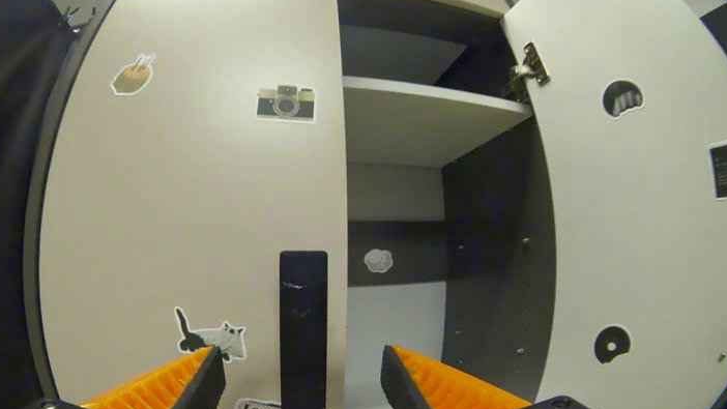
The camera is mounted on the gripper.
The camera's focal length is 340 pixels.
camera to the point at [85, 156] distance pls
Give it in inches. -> 7.4 in
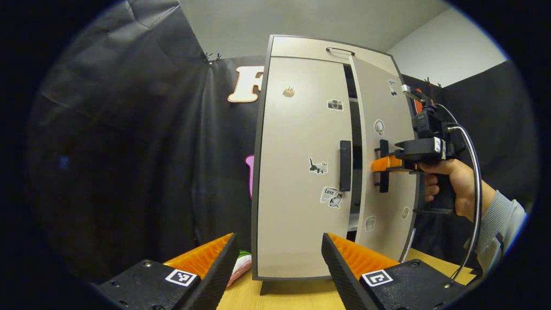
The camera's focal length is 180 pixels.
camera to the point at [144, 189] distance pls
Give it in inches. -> 19.1 in
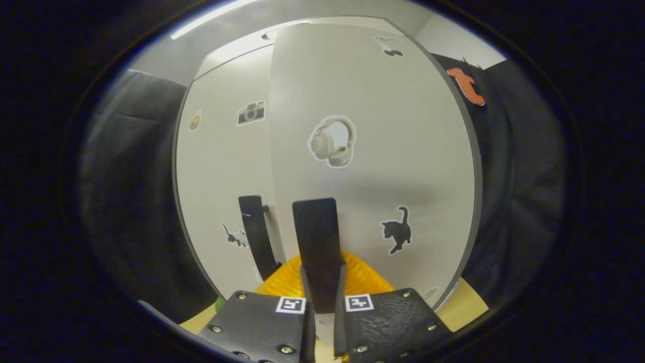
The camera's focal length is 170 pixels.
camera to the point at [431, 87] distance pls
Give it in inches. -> 5.2 in
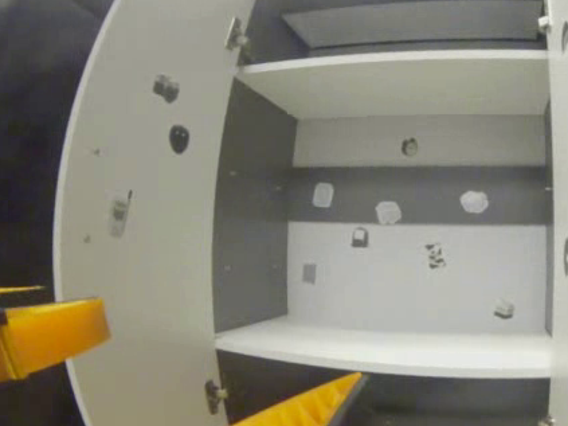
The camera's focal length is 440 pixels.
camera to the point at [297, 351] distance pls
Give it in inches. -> 22.3 in
